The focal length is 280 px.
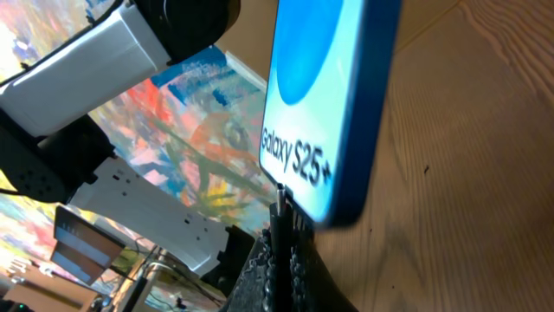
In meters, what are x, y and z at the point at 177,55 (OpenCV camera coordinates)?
(-0.083, -0.085, 0.241)

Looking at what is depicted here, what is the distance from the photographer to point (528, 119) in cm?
32.5

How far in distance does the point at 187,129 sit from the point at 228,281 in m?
0.804

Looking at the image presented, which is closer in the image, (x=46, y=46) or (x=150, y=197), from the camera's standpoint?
(x=150, y=197)

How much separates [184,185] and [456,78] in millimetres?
1175

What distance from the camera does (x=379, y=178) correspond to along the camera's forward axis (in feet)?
1.566

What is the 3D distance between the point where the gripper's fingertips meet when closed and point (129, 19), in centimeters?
21.8

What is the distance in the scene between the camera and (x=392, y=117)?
0.552 metres

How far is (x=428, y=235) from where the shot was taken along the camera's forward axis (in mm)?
342

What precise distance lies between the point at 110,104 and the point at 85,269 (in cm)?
159.8

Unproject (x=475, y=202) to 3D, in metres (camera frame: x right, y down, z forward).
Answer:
(0.230, 0.055, 0.318)

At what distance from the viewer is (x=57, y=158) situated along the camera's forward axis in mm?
305

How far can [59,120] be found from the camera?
276 millimetres

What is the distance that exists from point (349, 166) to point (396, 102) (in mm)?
575

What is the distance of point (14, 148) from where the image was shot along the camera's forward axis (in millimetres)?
276

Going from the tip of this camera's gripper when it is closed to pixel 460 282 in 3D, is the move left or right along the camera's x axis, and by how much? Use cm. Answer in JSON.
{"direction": "right", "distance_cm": 18.9}

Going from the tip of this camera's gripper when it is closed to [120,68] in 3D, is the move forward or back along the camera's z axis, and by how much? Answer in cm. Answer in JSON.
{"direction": "forward", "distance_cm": 14.9}

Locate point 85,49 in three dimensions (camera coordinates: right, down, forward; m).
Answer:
(-0.158, -0.087, 0.232)

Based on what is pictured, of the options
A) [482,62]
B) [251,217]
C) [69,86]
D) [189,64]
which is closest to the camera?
[69,86]

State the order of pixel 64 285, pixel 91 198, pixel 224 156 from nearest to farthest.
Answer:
1. pixel 91 198
2. pixel 224 156
3. pixel 64 285

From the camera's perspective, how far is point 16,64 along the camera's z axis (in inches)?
39.23

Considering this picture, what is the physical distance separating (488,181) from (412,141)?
15.5cm

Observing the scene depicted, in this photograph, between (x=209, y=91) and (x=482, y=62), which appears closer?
(x=482, y=62)

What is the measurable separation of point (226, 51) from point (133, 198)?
58.9 cm

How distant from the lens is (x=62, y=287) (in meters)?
3.166

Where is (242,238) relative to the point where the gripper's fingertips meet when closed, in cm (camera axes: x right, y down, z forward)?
(-4.7, 9.2, 32.8)
